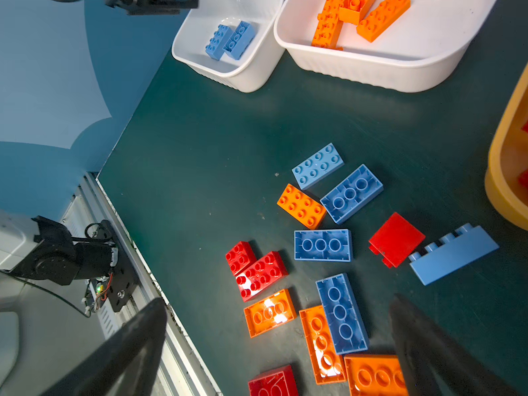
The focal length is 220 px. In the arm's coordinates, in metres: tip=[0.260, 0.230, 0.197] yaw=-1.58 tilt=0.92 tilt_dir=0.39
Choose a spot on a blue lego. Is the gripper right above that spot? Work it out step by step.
Blue lego: pixel (453, 256)
Spot straight below the gripper: (344, 294)
Gap right in the picture: about 0.098 m
Gap up in the picture: about 0.032 m
Picture right, in the arm's axes = (cos(yaw), sin(yaw)) = (cos(-1.58), sin(-1.58)) = (-0.009, -1.000)
Picture up, in the arm's axes = (-sin(yaw), cos(yaw)) = (1.000, -0.009)
Move = gap right * picture right + gap up * picture up = 0.098 * (-0.009, -1.000) + 0.032 * (1.000, -0.009) = (0.031, -0.098) m
New position = tip + move = (0.260, 0.230) + (0.031, -0.098) = (0.291, 0.132) m
Distance to move = sqrt(0.031^2 + (-0.098)^2) = 0.103 m
Lined up (within 0.02 m)? 0.103 >= 0.02, so no
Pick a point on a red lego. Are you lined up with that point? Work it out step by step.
Red lego: pixel (396, 238)
Spot straight below the gripper: (344, 294)
Gap right in the picture: about 0.056 m
Gap up in the picture: about 0.050 m
Picture right, in the arm's axes = (cos(yaw), sin(yaw)) = (cos(-1.58), sin(-1.58)) = (-0.009, -1.000)
Picture up, in the arm's axes = (-sin(yaw), cos(yaw)) = (1.000, -0.009)
Move = gap right * picture right + gap up * picture up = 0.056 * (-0.009, -1.000) + 0.050 * (1.000, -0.009) = (0.049, -0.056) m
New position = tip + move = (0.260, 0.230) + (0.049, -0.056) = (0.309, 0.174) m
Distance to move = sqrt(0.049^2 + (-0.056)^2) = 0.074 m
Lined up (within 0.02 m)? 0.074 >= 0.02, so no
